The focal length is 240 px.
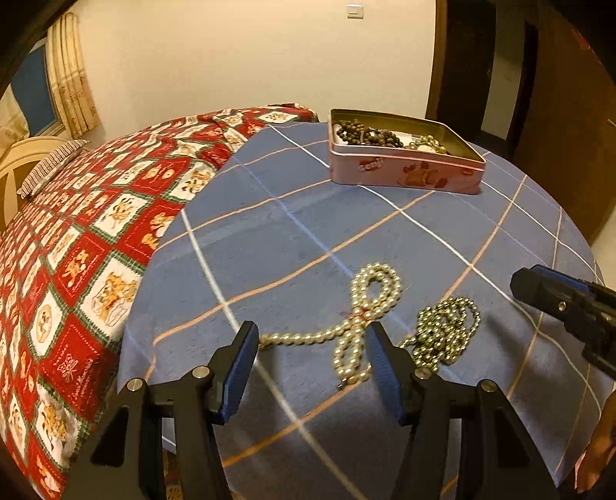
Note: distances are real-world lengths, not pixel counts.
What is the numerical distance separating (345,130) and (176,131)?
0.474m

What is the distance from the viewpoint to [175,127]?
0.523 metres

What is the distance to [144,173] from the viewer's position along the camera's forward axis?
0.299 m

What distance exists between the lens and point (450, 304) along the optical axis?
0.147 m

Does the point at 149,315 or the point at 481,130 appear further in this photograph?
the point at 481,130

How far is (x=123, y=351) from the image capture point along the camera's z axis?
0.141 m

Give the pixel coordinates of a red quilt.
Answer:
(96, 231)

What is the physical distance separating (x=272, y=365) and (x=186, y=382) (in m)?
0.064

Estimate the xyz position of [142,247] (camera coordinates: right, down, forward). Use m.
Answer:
(-0.184, -0.020, 0.211)

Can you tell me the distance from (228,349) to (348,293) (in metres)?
0.096

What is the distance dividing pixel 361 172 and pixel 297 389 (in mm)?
215

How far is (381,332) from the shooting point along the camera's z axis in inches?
4.01

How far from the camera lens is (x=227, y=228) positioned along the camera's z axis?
0.657 feet

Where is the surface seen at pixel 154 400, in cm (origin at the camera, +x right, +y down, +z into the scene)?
(-5.6, 4.8, 6.0)

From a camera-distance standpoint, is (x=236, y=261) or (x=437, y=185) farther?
(x=437, y=185)

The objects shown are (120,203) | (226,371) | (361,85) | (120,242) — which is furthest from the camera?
(361,85)

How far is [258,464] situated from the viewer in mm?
87

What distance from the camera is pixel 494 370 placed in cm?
11.3
